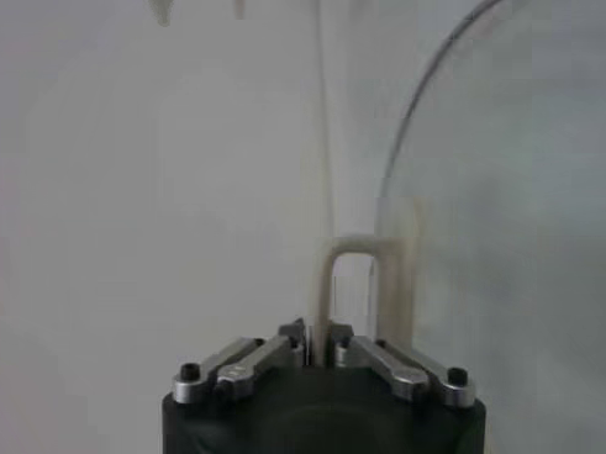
Seen from the camera, of point <370, 232> and point <109, 211> the further one is point <109, 211>.
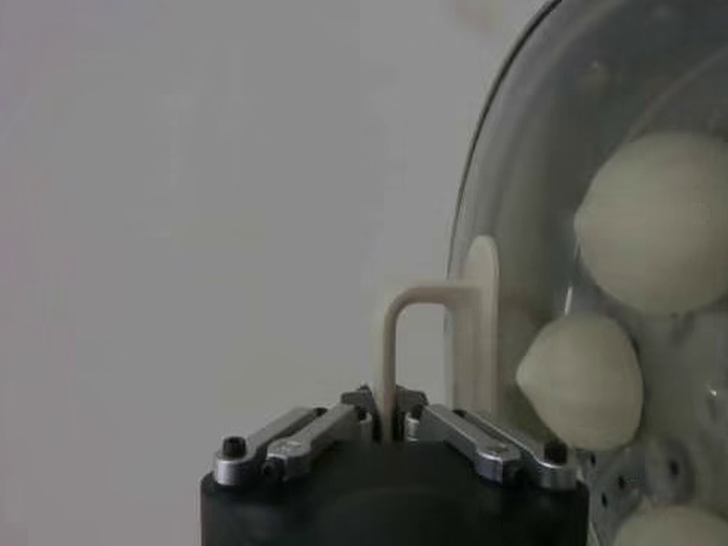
Seen from the camera, of the steamed baozi located at <664, 224> and point <153, 54> the further one is point <153, 54>.
